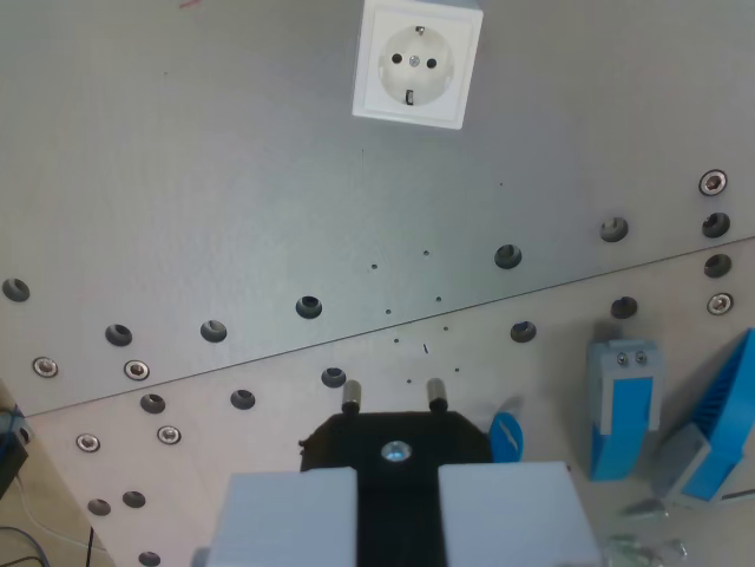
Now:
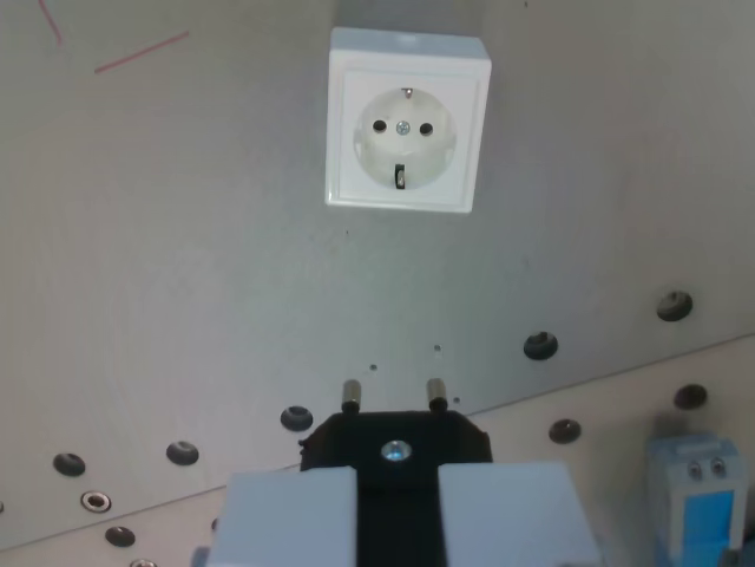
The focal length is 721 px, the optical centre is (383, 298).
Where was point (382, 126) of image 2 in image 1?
[399, 59]
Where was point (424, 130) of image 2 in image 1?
[430, 64]
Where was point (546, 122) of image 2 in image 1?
[522, 70]
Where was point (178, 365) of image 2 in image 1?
[218, 253]
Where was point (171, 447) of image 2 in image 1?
[203, 327]
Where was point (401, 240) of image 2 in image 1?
[404, 159]
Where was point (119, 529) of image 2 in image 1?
[151, 399]
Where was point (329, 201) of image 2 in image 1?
[355, 113]
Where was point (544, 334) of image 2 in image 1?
[511, 247]
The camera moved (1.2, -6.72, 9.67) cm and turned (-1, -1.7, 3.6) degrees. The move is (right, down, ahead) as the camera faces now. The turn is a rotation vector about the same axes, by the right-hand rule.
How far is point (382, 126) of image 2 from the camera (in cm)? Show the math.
Same point in image 1: (399, 59)
Lens distortion: small
Corrected for the turn = (399, 59) rotated by (1, 1.7, -3.6) degrees = (405, 44)
Shift in y = 44 − 126 = -82 px
Pixels from centre = 44 − 298 = -254 px
Depth = (focal length × move down − pixels from centre × move ahead) ÷ shift = (721 × (-6.72) − (-254) × 9.67) ÷ (-82) = (-4845.12 − (-2456.18)) ÷ (-82) = -2388.94 ÷ (-82) = 29.1 cm
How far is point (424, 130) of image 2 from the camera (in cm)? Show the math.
Same point in image 1: (430, 64)
Lens distortion: small
Corrected for the turn = (430, 64) rotated by (1, 1.7, -3.6) degrees = (437, 46)
Shift in y = 46 − 130 = -84 px
Pixels from centre = 46 − 298 = -252 px
Depth = (focal length × move down − pixels from centre × move ahead) ÷ shift = (721 × (-6.72) − (-252) × 9.67) ÷ (-84) = (-4845.12 − (-2436.84)) ÷ (-84) = -2408.28 ÷ (-84) = 28.7 cm
